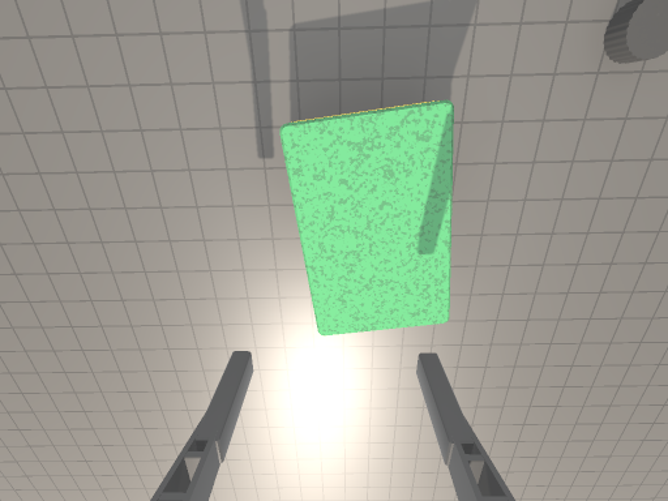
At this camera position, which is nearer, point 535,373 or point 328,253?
point 328,253

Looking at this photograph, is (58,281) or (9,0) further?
(58,281)

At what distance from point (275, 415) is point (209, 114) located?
19.6 cm

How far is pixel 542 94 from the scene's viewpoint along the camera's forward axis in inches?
5.35

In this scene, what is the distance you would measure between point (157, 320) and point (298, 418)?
0.384 feet

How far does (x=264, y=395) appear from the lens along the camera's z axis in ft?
0.695

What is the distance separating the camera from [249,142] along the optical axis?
145 mm

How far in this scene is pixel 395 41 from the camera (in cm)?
12.8

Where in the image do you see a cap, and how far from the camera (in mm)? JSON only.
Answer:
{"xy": [637, 31], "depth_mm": 117}

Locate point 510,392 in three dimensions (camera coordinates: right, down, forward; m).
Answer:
(0.119, 0.095, 0.209)

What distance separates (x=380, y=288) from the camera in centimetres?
14.1

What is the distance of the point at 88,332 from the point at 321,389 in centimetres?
15.0

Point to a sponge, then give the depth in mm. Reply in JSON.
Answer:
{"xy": [375, 214], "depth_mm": 127}

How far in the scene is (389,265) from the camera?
0.136 m

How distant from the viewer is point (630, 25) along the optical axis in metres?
0.116

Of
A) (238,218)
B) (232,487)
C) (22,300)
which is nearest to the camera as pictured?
(238,218)

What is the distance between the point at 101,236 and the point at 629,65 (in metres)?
0.261

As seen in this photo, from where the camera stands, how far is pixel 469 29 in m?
0.126

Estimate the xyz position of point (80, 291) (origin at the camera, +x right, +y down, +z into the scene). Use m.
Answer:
(-0.146, 0.024, 0.178)
